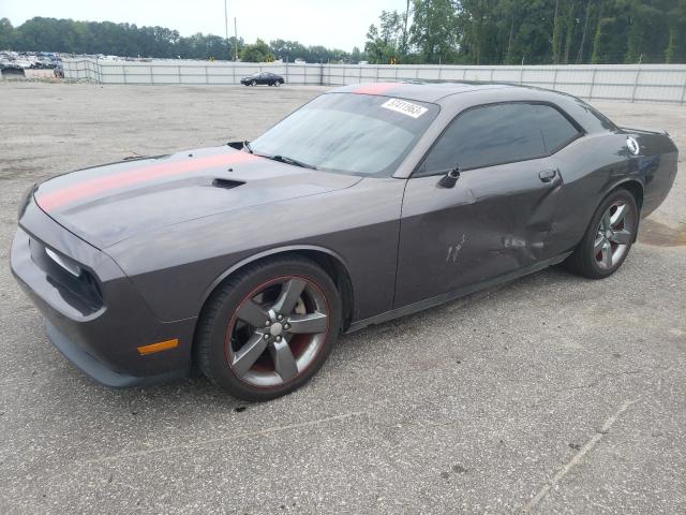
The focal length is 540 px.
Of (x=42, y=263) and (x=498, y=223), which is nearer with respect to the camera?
(x=42, y=263)

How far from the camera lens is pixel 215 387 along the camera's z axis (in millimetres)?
2734

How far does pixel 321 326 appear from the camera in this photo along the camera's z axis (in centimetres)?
268

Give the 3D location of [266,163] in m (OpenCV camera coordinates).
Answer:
(-0.45, -0.55, 3.16)

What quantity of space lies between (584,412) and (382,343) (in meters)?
1.14

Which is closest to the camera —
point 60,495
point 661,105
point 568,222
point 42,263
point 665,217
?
point 60,495

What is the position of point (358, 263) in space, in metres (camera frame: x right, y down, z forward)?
(0.08, 0.03, 2.72)

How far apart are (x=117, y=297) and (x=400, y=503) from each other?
4.39 ft

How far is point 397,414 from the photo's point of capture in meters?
2.56

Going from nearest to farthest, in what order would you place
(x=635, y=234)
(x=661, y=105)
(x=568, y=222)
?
(x=568, y=222), (x=635, y=234), (x=661, y=105)

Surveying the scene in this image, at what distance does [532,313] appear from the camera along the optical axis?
3.67m

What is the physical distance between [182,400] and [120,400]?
297mm

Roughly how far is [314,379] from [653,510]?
1.58m

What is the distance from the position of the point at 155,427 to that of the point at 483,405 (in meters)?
1.55

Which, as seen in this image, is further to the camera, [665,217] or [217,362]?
[665,217]

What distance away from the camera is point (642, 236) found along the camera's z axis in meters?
5.46

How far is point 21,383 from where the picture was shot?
107 inches

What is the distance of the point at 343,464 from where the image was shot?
2238 mm

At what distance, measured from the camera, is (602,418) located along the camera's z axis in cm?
257

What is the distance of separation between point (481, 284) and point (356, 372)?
104 centimetres

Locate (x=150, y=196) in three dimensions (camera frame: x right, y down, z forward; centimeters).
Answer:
(-92, -29, 259)

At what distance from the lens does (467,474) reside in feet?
7.20

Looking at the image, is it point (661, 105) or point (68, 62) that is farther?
point (68, 62)
